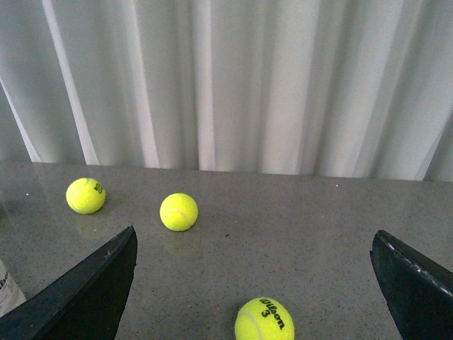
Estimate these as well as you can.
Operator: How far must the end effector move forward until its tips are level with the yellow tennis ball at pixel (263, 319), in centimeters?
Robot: 10.4
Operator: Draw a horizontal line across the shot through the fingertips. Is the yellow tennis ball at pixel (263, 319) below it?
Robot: yes
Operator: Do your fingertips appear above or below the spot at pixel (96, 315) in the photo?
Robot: above
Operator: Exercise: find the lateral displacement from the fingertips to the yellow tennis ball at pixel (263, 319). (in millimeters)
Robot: 31 right
